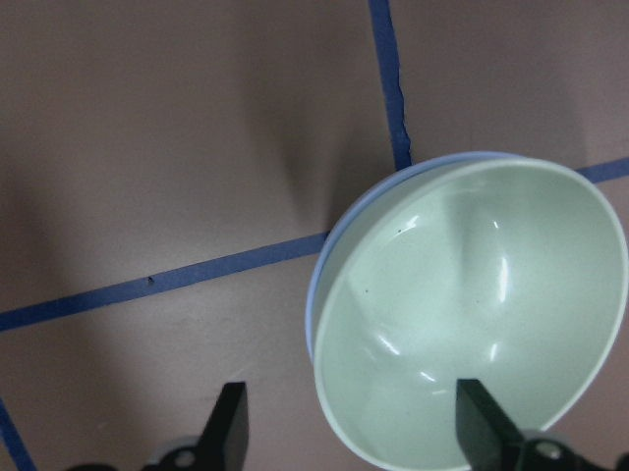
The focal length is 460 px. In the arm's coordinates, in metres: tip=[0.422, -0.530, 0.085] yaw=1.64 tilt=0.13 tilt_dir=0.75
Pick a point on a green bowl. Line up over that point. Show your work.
Green bowl: at (482, 270)
Spot straight below the gripper: (336, 350)
Gap right in the image ≈ 0.080 m
Gap up in the image ≈ 0.022 m
Image right, in the arm's axes = (cos(yaw), sin(yaw)) = (cos(1.64), sin(1.64)) = (-0.069, 0.998)
Image up, in the arm's axes = (-sin(yaw), cos(yaw)) = (-0.998, -0.069)
Move = gap right * image right + gap up * image up = 0.080 * (-0.069, 0.998) + 0.022 * (-0.998, -0.069) = (-0.027, 0.078) m
Goal = tip + move = (0.422, -0.530) + (-0.027, 0.078) = (0.395, -0.452) m
Distance to move = sqrt((-0.027)^2 + 0.078^2) = 0.083 m
Lined up already (within 0.02 m)? 0.083 >= 0.02, so no
